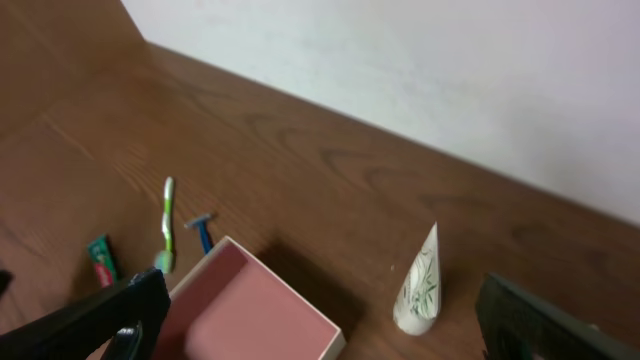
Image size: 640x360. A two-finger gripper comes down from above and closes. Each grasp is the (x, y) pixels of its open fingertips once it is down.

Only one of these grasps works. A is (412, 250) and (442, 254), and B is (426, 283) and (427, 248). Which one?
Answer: A

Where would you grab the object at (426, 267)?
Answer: [[405, 275], [449, 273]]

